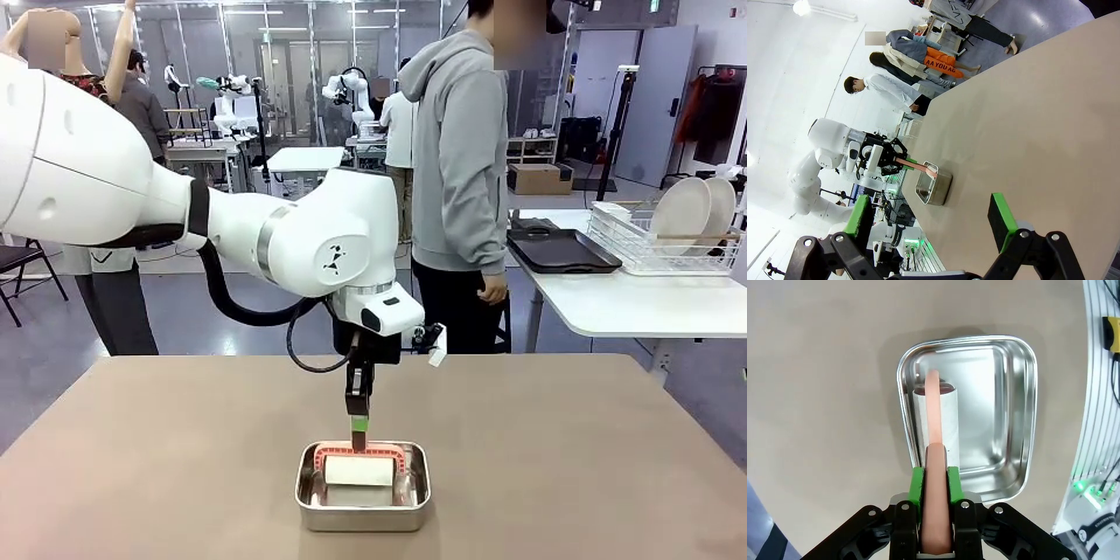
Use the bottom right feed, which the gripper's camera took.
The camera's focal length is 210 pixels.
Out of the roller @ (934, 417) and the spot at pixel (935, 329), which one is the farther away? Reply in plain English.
Comparing how far the roller @ (934, 417) and the spot at pixel (935, 329) are from the camera, the farther is the spot at pixel (935, 329).
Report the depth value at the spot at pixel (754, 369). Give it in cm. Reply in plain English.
Relative to the camera, the spot at pixel (754, 369) sits at a depth of 21.4 centimeters.
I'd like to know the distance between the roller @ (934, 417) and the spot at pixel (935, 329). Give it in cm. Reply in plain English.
The distance from the roller @ (934, 417) to the spot at pixel (935, 329) is 10.5 centimeters.
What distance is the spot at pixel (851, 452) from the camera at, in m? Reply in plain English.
Relative to the camera, the spot at pixel (851, 452) sits at a depth of 0.266 meters.
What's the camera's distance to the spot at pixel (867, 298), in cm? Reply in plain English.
From where the picture was taken, the spot at pixel (867, 298) is about 19.4 centimeters away.
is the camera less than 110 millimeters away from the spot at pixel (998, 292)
Nope
